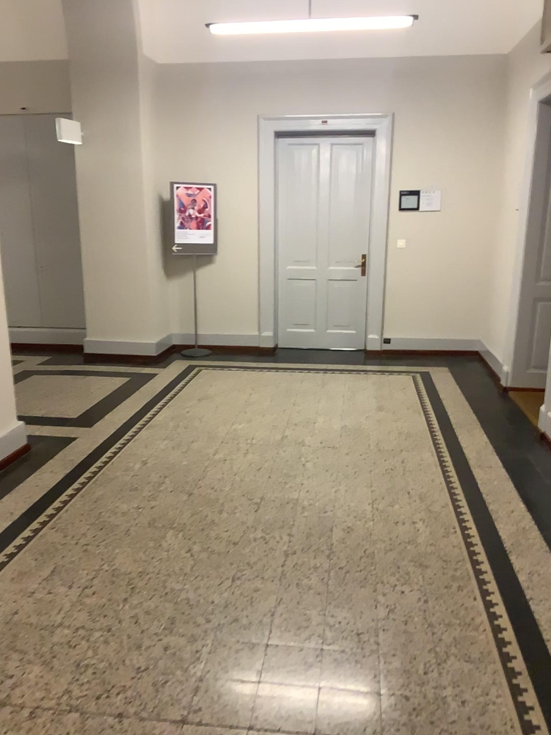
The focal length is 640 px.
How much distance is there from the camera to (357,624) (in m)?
2.44

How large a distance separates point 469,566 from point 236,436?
6.60 feet

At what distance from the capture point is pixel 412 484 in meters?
3.69

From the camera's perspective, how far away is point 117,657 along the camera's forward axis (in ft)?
7.42

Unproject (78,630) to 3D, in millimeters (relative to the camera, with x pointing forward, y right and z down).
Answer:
(2407, -735, 982)

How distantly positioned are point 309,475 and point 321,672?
1.67 meters

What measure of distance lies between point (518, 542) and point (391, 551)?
2.01 feet

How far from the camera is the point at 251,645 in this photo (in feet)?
7.63

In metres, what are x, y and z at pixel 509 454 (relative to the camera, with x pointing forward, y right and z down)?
(4.12, 1.50, 0.56)

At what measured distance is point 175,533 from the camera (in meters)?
3.13

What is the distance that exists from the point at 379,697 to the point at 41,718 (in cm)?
106

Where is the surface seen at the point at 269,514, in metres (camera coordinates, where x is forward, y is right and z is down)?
(3.32, -0.03, 0.76)

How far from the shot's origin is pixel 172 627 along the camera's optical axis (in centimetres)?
243

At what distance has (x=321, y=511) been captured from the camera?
336cm

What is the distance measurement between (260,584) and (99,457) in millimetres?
1752

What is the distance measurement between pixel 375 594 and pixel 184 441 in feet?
6.64

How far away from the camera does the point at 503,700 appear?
2069 millimetres

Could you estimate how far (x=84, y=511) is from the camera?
11.0ft
